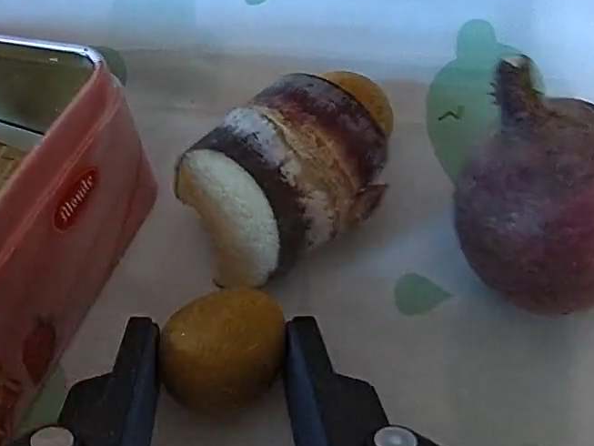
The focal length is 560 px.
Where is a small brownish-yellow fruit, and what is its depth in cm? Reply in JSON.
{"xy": [222, 349], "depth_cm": 10.9}
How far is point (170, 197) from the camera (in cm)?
16.6
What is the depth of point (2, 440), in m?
0.122
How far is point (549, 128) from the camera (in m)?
0.101
